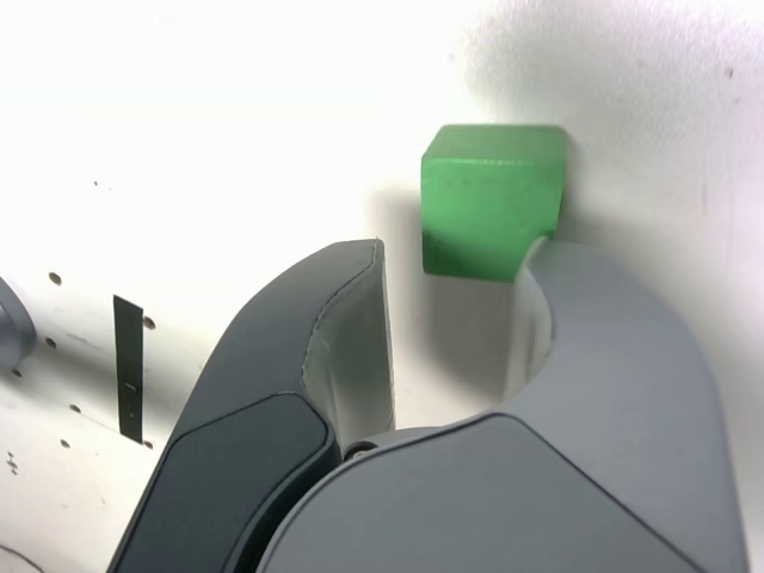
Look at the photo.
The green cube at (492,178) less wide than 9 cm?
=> Yes.
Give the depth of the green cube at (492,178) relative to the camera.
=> The depth is 0.132 m.
